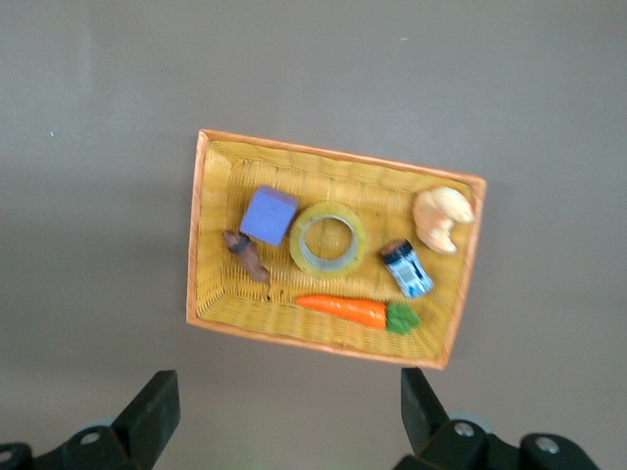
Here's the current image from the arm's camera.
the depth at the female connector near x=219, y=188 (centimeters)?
Not in frame.
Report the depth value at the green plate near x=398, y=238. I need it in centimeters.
No green plate in this image.
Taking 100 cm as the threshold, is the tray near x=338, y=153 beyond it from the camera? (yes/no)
No.
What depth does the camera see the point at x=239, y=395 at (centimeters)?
64.1 cm.
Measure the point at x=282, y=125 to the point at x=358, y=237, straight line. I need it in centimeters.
19.9 cm.
